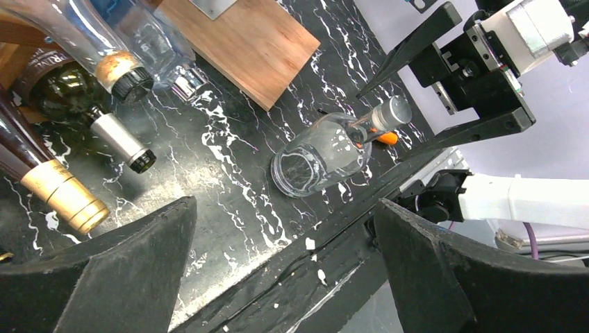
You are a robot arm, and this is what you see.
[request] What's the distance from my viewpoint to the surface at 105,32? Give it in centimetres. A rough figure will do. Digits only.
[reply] 20
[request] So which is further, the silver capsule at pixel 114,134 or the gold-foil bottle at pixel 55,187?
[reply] silver capsule
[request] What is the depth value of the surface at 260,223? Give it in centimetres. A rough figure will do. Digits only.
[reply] 46
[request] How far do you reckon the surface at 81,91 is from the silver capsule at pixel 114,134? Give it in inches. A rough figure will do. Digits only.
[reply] 2
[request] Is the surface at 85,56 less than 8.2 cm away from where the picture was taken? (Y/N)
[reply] N
